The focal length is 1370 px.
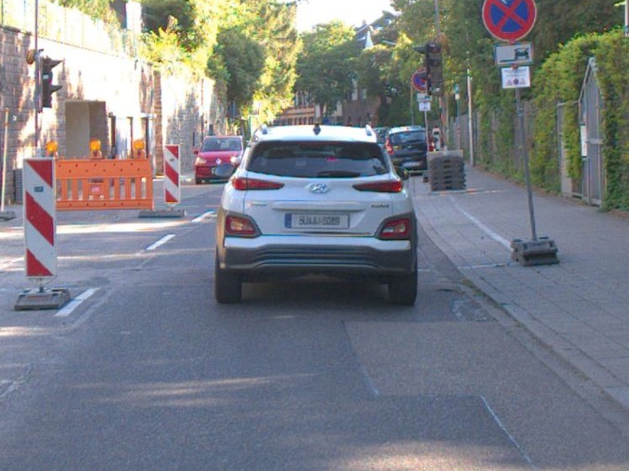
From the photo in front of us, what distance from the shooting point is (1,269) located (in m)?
15.6

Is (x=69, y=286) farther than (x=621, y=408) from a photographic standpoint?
Yes

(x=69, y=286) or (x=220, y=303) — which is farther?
(x=69, y=286)

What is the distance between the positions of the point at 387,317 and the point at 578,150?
13.5 metres

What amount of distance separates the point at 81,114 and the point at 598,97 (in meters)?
22.1

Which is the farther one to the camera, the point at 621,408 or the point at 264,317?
the point at 264,317

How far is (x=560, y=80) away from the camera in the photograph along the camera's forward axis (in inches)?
984

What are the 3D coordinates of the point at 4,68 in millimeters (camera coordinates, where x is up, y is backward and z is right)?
(3587, -30293, -6977)

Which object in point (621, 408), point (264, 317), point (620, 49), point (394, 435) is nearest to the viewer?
point (394, 435)

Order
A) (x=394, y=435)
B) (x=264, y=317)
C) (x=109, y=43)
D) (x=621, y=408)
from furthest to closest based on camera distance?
(x=109, y=43) > (x=264, y=317) > (x=621, y=408) > (x=394, y=435)

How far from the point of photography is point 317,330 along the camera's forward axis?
418 inches

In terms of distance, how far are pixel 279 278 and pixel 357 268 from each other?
849 mm

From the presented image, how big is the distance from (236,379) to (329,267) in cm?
307

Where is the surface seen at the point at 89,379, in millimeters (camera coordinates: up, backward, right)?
(-844, -8438, -1389)

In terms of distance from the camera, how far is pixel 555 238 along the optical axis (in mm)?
17235

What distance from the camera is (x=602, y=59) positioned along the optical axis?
2187cm

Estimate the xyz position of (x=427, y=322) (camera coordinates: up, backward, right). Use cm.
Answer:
(-66, -1104, 89)

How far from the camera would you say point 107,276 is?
571 inches

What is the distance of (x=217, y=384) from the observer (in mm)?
8387

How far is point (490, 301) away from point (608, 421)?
5.24 metres

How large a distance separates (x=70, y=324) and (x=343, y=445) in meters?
4.73

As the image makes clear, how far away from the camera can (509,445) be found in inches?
271

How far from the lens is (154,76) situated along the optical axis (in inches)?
1977
